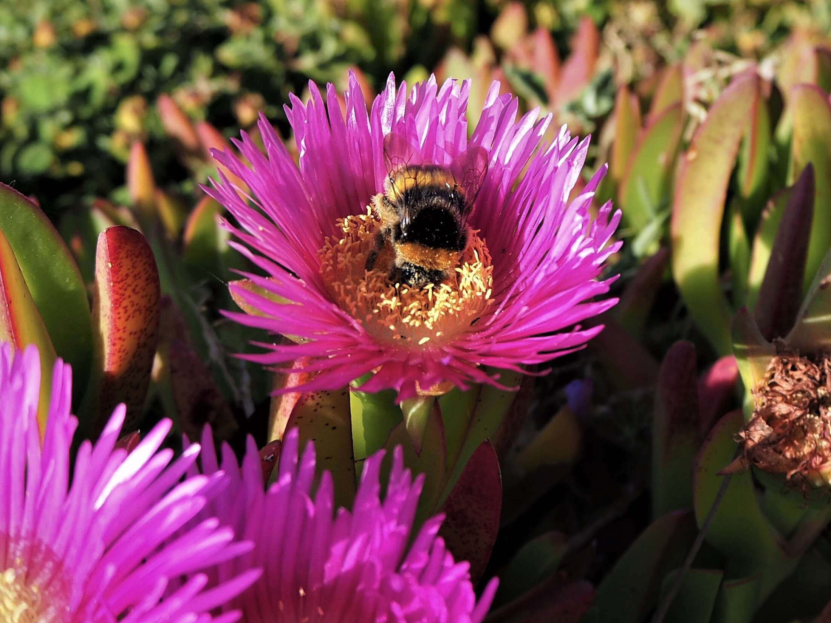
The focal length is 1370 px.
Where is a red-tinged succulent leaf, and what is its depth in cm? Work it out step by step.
Location: (709, 205)
Edge pixels: (716, 351), (734, 80)
Apparent size = √((734 − 716)² + (351 − 80)²) = 272 px
Actual size ≈ 5.2 cm
Depth = focal length × actual size / apparent size = 1370 × 5.2 / 272 = 26.2 cm
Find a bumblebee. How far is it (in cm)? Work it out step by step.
Location: (422, 224)
Edge pixels: (413, 285), (429, 165)
Apparent size = √((429 − 413)² + (285 − 165)²) = 121 px
Actual size ≈ 1.8 cm
Depth = focal length × actual size / apparent size = 1370 × 1.8 / 121 = 20.4 cm
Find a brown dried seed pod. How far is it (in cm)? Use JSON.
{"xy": [816, 411], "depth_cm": 22.4}
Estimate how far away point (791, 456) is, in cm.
22.4
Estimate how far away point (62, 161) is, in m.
0.370
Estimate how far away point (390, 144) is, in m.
0.208
